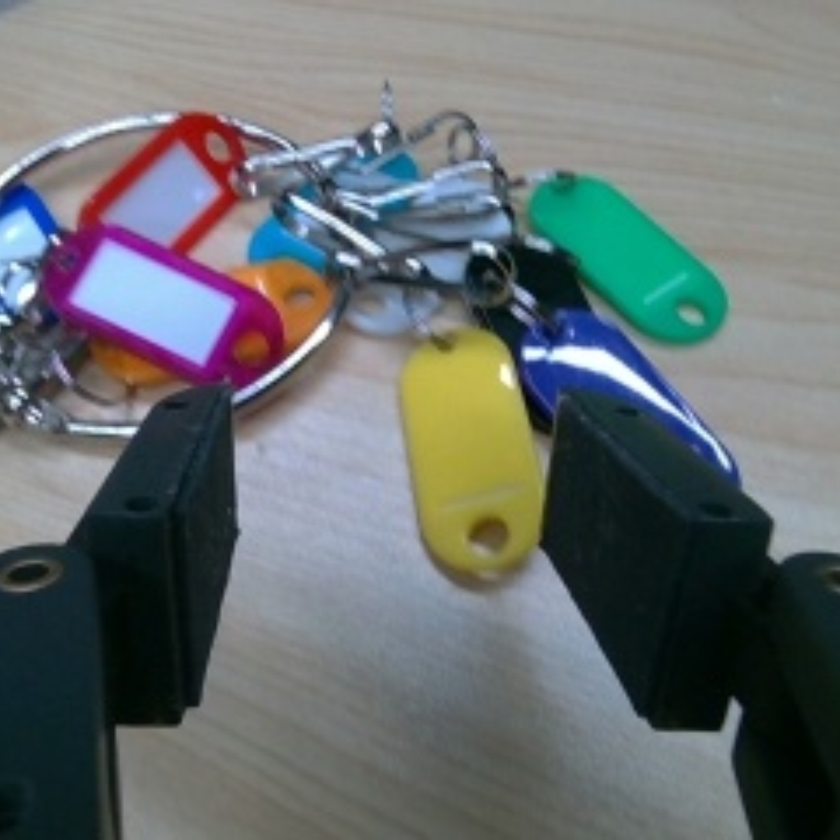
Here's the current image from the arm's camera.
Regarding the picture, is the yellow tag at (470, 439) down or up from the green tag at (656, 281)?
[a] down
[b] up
a
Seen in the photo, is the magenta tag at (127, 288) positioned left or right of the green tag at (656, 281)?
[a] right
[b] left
b
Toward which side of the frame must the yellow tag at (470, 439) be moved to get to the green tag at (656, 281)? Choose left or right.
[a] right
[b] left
a
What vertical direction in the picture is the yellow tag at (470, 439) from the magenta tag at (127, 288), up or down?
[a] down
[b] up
a
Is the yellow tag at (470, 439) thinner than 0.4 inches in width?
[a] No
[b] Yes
a
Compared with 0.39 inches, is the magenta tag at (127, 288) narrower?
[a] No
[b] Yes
a
